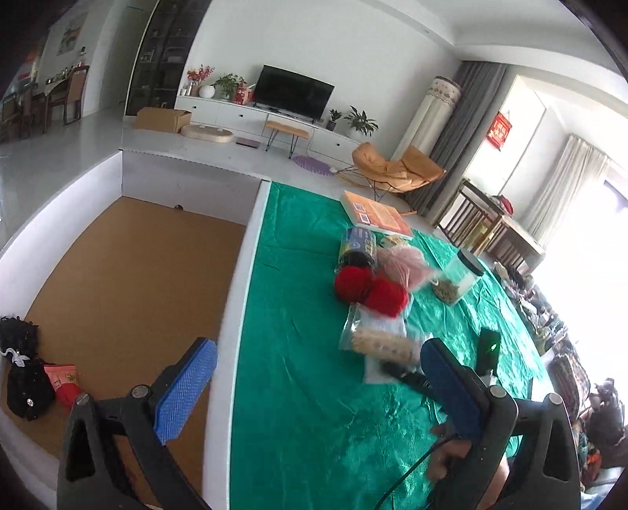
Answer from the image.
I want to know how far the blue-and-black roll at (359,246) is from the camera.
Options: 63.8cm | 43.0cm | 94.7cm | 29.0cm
43.0cm
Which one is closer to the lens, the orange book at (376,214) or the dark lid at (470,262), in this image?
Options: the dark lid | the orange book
the dark lid
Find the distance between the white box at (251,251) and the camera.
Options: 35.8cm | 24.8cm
24.8cm
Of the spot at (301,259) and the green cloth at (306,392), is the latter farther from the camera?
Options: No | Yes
No
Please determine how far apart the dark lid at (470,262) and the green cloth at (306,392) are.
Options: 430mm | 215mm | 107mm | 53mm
430mm
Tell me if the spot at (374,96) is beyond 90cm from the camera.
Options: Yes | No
Yes
